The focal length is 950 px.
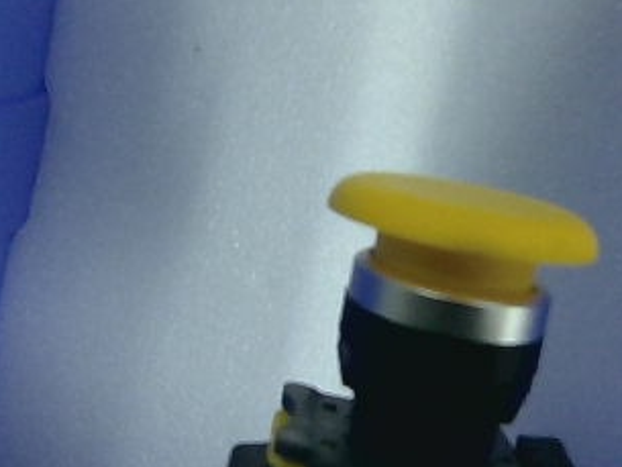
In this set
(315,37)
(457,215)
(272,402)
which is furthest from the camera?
(272,402)

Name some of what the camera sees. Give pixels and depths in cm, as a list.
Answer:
- yellow button (457, 317): 12.9 cm

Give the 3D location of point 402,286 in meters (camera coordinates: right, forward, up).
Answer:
(0.013, 0.131, -0.007)

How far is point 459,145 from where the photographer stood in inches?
9.05

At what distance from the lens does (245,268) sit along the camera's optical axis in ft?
0.776

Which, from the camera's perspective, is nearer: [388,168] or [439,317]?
[439,317]

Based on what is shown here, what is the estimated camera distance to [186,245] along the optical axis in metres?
0.235

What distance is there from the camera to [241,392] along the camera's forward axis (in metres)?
0.244

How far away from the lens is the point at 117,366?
9.50 inches

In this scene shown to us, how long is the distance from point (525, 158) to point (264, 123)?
6.4 centimetres

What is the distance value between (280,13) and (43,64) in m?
0.057

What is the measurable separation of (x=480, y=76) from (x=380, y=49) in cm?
2.5

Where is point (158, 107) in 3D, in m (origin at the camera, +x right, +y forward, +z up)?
(-0.037, 0.227, 0.030)

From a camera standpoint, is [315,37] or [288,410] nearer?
[288,410]

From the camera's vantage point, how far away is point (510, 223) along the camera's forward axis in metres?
0.129

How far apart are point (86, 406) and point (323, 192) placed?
81mm

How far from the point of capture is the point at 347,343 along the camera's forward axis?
0.140 meters

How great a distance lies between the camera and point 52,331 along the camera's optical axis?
23.9cm
